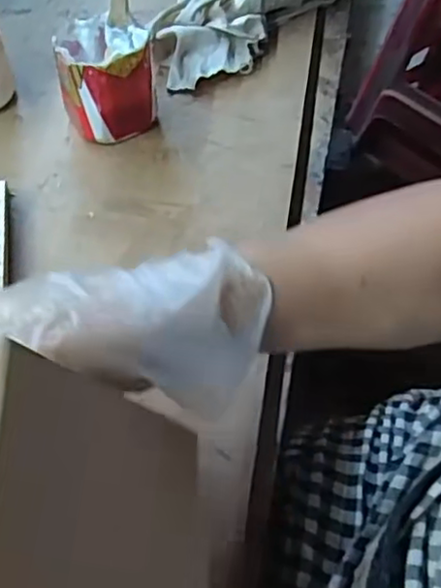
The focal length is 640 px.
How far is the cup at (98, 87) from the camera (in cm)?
49.8
